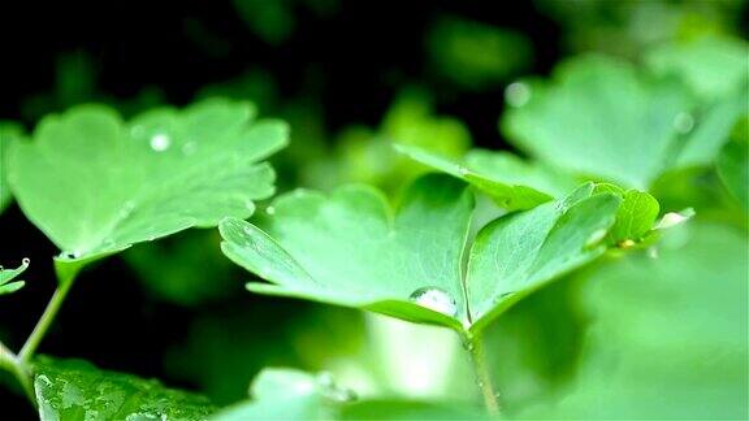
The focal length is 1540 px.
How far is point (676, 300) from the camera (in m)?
0.137
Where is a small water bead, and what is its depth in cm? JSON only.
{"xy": [434, 300], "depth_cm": 15.3}
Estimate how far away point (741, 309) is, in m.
0.136
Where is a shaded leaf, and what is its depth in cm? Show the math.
Position in the image: (142, 173)
Edge pixels: (14, 191), (285, 142)
Size in the image = √((285 - 14)² + (191 - 142)²) = 275 px
Physical size ≈ 3.3 cm
Distance = focal length · physical size / size in the image = 1540 · 3.3 / 275 = 18.5 cm
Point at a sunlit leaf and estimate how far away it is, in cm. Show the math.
Position in the image: (415, 248)
Edge pixels: (224, 252), (602, 244)
Size in the image = √((602 - 224)² + (252 - 244)²) = 378 px
Physical size ≈ 3.9 cm
Distance = focal length · physical size / size in the image = 1540 · 3.9 / 378 = 15.9 cm
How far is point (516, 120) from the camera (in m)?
0.226
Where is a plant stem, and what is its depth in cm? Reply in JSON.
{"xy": [44, 322], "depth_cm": 16.2}
